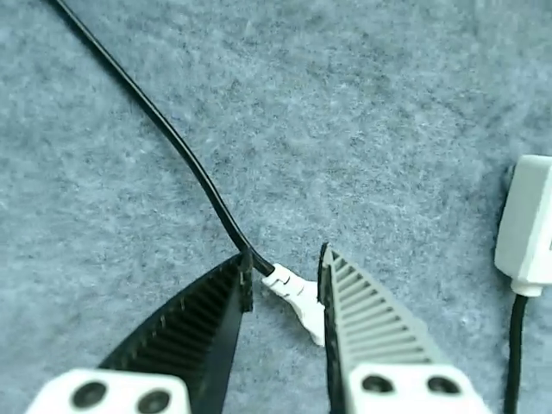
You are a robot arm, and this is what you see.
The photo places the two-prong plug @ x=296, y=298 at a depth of 0.148 m.
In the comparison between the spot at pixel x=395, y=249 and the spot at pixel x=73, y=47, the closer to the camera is the spot at pixel x=73, y=47.
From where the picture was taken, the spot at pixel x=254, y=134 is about 0.149 m away.
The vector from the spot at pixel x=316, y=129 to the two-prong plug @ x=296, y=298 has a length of 0.066 m.
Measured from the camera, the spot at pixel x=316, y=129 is 0.151 m away.
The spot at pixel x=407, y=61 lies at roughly 0.151 m from the camera.
